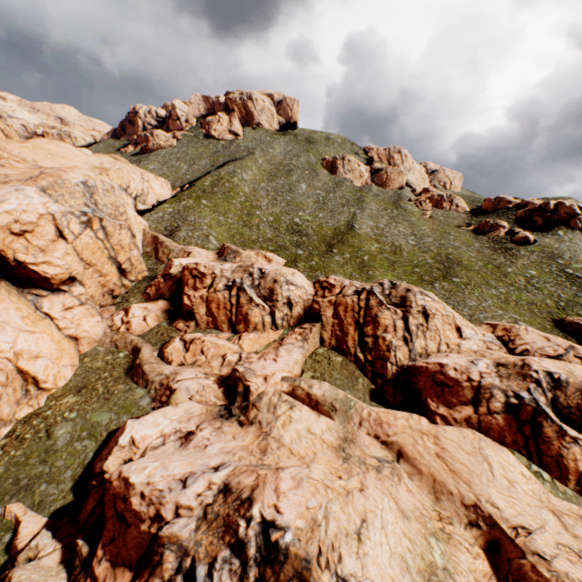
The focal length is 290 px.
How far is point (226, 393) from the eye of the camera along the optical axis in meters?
26.6

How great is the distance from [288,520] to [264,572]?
7.09ft

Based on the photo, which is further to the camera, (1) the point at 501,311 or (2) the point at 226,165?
(2) the point at 226,165

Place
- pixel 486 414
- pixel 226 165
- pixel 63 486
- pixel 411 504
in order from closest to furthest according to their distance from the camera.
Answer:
pixel 411 504, pixel 63 486, pixel 486 414, pixel 226 165

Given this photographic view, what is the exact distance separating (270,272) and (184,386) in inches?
672

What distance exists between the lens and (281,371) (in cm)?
2797

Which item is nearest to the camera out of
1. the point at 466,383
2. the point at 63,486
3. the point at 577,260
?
the point at 63,486

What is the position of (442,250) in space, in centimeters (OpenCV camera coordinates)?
(2998, -801, 5762)

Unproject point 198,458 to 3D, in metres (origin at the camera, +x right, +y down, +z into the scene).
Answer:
(-5.92, 10.77, 18.67)

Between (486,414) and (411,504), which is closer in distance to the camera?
(411,504)

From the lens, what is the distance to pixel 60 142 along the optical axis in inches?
1950

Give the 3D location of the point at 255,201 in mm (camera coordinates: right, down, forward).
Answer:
(-8394, -20931, 68000)

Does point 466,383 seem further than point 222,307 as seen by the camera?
No

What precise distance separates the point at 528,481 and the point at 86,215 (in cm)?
4838

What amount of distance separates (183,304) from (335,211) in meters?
45.1

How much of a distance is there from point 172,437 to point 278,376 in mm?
9913

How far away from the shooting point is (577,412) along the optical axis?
76.0 ft

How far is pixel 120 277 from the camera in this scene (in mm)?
40062

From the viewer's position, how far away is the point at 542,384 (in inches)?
959

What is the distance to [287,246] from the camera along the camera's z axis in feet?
184

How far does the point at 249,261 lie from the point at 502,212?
63443 mm

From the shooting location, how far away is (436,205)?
7650cm

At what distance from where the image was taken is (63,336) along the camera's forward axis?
3108cm
